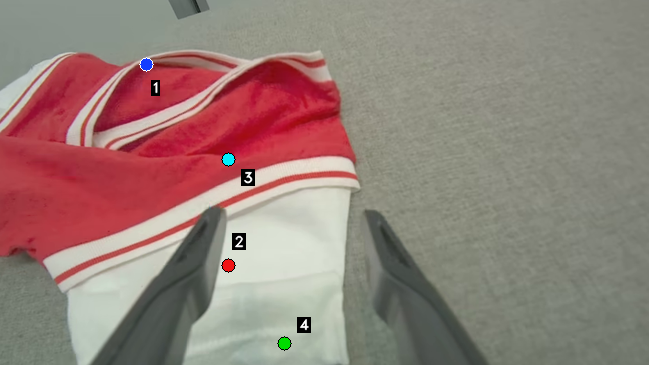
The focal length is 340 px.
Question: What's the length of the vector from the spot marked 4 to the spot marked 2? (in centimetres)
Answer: 4.0 cm.

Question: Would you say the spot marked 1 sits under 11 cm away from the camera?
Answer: No.

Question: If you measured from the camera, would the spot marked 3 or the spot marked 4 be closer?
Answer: The spot marked 4.

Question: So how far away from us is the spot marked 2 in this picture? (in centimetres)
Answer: 14.3 cm.

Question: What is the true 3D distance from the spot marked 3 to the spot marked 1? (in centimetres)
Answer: 9.8 cm.

